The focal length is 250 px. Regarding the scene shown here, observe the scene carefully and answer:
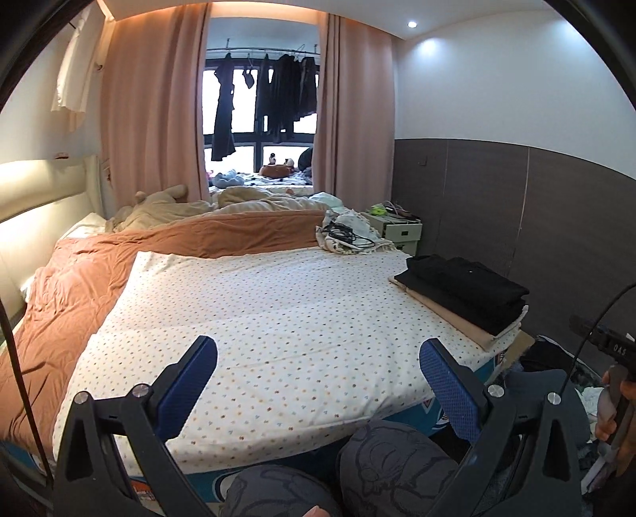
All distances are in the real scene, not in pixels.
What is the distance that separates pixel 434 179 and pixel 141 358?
2.136 m

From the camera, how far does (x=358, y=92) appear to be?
1679 millimetres

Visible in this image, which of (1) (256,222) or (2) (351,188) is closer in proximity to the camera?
(1) (256,222)

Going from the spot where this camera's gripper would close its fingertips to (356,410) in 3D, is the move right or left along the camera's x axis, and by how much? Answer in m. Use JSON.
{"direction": "right", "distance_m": 0.072}

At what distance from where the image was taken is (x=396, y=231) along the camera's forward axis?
1819 millimetres

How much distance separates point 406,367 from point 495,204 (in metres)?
1.441

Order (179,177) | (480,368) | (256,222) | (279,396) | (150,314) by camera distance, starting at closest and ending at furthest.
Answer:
(279,396) → (480,368) → (150,314) → (256,222) → (179,177)

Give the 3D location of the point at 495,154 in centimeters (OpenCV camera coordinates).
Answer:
(120.4, -76.5, 118.4)

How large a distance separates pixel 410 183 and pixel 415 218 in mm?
344

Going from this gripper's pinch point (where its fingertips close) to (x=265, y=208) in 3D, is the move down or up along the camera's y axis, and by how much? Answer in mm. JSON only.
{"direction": "up", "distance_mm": 353}

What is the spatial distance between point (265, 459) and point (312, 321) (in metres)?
0.379

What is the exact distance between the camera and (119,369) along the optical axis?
41.2 cm

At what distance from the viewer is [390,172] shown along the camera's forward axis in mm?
2107

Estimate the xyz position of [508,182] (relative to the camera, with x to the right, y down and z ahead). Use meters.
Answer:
(1.249, -0.556, 1.147)

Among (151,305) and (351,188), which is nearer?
(151,305)

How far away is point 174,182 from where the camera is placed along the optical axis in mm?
1586

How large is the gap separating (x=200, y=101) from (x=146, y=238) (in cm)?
120.6

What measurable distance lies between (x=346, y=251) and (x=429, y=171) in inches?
49.57

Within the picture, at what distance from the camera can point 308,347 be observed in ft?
1.762

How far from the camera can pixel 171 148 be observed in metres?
1.455

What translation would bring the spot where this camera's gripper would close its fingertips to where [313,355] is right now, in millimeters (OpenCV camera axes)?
(-7, 158, 381)

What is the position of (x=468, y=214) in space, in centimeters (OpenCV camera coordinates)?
(111.6, -39.4, 150.8)

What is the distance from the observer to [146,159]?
141.0 centimetres

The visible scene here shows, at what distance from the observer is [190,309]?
674mm

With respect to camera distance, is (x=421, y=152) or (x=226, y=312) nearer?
(x=226, y=312)

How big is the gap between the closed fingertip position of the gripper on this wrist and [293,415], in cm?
32.1

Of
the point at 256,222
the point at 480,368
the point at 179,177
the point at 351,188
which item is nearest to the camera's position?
the point at 480,368
